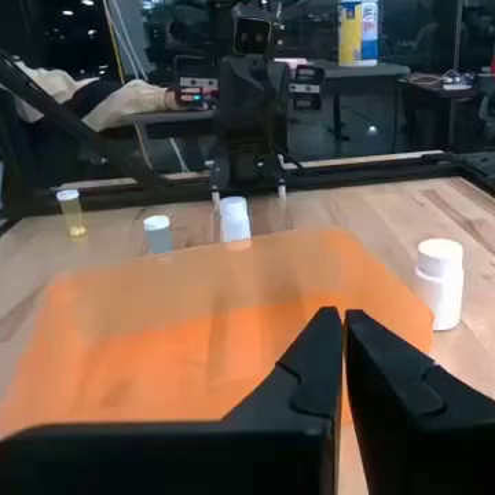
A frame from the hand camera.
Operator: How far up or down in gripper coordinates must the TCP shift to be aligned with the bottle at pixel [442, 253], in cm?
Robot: Down by 7.2 cm.
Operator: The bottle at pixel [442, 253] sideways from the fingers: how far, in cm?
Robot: Right by 9.7 cm.
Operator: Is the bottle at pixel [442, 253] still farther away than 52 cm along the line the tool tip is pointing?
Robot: No.
